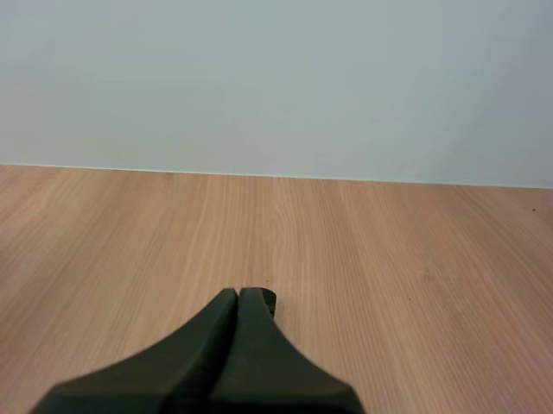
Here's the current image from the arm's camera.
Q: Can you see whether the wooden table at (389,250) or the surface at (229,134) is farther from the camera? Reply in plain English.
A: In this photo, of the wooden table at (389,250) and the surface at (229,134), the more distant one is the surface at (229,134).
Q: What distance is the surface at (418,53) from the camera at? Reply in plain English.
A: The range from the camera to the surface at (418,53) is 347mm.
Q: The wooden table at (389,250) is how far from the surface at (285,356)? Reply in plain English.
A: The segment joining the surface at (285,356) and the wooden table at (389,250) has a length of 286mm.
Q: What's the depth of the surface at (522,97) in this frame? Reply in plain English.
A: Seen from the camera, the surface at (522,97) lies at a depth of 378mm.
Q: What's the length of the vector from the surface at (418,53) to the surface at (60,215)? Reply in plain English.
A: From the surface at (418,53) to the surface at (60,215) it is 409mm.
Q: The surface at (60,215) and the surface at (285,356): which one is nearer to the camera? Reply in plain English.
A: Of the surface at (60,215) and the surface at (285,356), the shallower in depth is the surface at (285,356).
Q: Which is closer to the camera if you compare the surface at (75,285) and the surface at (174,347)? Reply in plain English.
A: Weighing the surface at (75,285) against the surface at (174,347) for camera distance, the nearer is the surface at (174,347).
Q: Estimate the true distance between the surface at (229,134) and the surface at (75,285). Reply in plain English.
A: A string stretched from the surface at (229,134) to the surface at (75,285) would measure 225mm.
